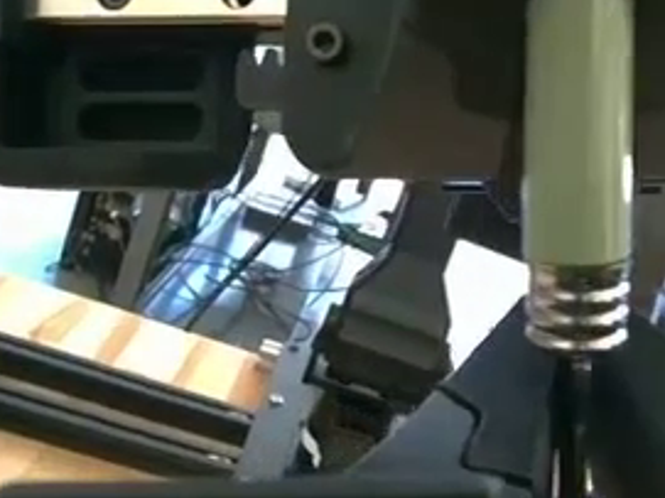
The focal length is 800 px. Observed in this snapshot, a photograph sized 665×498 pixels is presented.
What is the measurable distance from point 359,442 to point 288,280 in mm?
2043

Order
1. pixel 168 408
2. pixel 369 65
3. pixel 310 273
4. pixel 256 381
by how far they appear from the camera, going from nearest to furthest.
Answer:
pixel 369 65 < pixel 168 408 < pixel 256 381 < pixel 310 273

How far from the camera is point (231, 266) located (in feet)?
8.347

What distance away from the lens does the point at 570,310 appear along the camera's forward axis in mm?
82

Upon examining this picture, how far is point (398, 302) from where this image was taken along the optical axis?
1.683 feet

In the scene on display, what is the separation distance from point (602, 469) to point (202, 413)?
1.756 ft

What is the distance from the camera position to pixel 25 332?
644 millimetres

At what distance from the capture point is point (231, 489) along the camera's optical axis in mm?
38

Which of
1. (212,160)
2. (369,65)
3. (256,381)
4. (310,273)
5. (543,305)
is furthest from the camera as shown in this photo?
(310,273)

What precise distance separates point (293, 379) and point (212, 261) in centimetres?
190.4

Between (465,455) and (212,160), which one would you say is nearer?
(465,455)

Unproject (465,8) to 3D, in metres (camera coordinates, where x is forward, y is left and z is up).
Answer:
(0.079, -0.013, 0.025)

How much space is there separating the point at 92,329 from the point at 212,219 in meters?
2.070

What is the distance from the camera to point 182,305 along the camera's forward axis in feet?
7.520

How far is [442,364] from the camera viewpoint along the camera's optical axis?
1.673 ft

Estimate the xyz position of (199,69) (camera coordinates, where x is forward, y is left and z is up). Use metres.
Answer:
(0.139, 0.022, 0.030)

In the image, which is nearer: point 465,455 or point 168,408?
point 465,455

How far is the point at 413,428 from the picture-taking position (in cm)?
6.9

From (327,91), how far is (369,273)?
1.341 ft

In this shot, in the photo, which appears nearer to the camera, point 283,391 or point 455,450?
point 455,450

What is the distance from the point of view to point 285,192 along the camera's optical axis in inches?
115.88

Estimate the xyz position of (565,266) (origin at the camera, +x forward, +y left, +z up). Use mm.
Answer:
(81, -24, -2)
